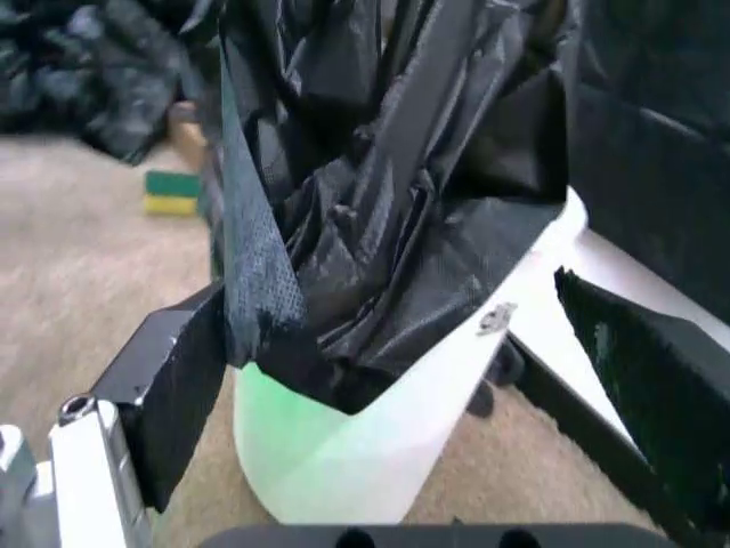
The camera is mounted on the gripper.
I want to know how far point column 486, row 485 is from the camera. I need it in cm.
43.7 cm
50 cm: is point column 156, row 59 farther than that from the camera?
yes
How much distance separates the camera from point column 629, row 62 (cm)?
40.6 cm
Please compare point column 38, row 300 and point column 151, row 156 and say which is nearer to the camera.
point column 38, row 300
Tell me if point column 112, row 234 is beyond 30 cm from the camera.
yes
